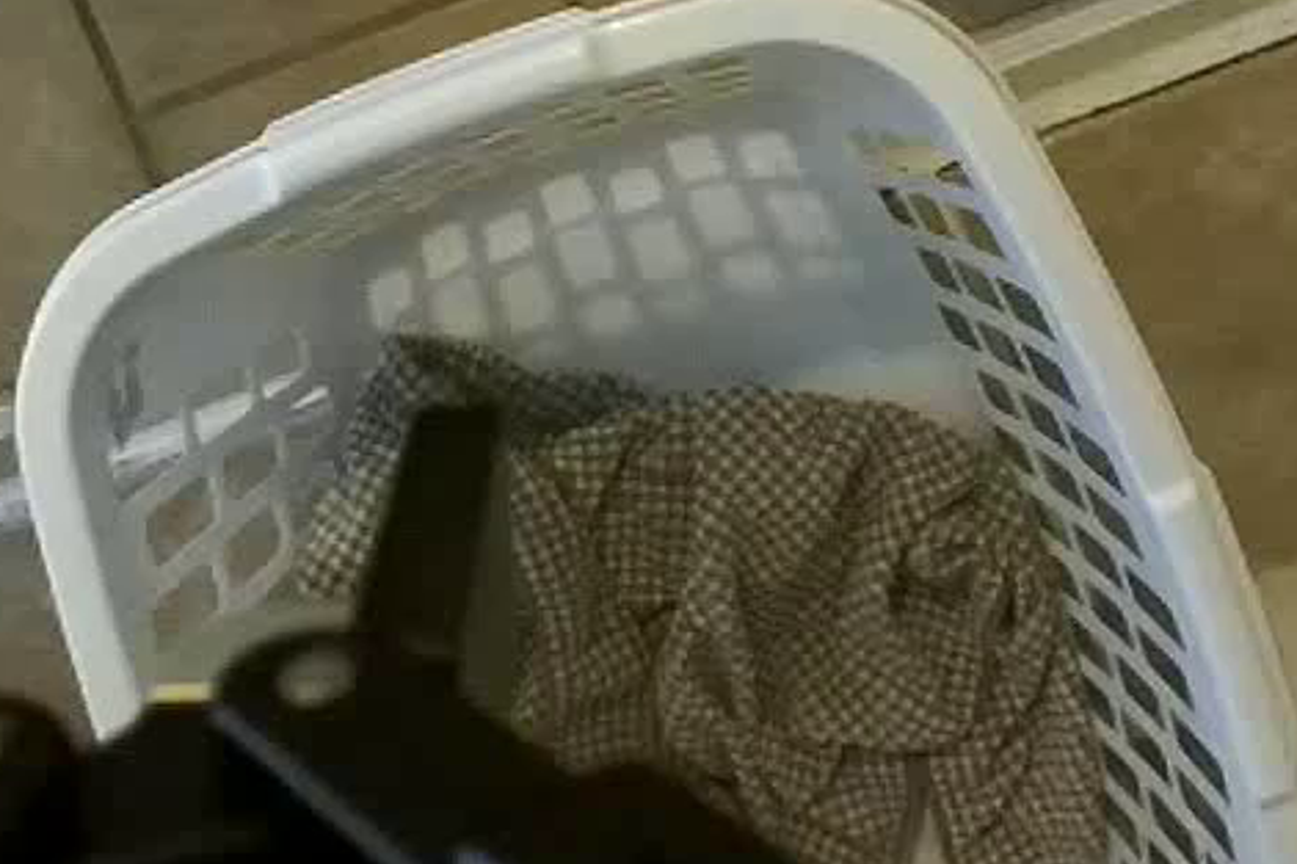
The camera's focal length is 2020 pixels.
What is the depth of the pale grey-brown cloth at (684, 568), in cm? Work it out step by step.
Real span ~ 37.8 cm
Edge pixels: (346, 427), (1084, 735)
Apparent span = sqrt((1084 - 346)**2 + (735 - 427)**2) = 800 px
Depth = focal length * real span / apparent span = 2020 * 37.8 / 800 = 95.4 cm
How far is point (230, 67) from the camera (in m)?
1.082
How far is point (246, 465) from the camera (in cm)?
87.7
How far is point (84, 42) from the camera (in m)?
1.082
